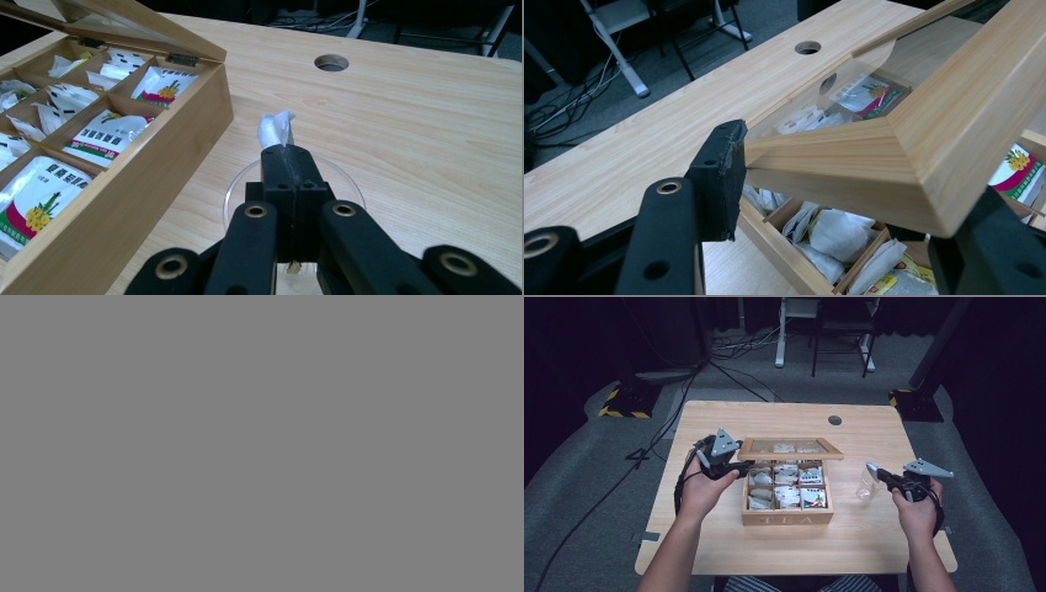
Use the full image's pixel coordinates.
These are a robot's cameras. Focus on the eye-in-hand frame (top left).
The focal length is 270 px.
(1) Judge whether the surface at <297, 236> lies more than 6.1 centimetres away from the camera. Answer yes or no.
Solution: Yes.
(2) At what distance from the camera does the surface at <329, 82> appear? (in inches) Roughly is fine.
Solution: 14 inches.
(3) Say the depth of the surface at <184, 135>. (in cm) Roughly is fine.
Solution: 24 centimetres.
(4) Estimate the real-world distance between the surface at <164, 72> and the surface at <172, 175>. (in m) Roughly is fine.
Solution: 0.11 metres.
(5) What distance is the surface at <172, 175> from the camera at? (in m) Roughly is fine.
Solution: 0.24 metres.
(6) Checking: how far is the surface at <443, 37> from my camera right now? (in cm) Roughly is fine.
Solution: 174 centimetres.
